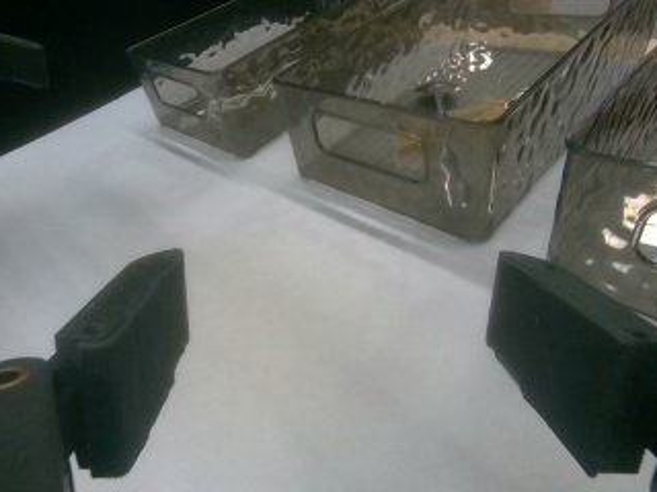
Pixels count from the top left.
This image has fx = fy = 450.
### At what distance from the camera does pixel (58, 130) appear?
48.3 centimeters.

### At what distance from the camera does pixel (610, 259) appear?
20.1 centimeters.

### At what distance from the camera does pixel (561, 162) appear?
30.0 centimeters.

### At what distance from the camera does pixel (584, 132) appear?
19.6 centimeters.

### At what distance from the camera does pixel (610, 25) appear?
27.3 centimeters.

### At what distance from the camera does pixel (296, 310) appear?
24.4 centimeters.

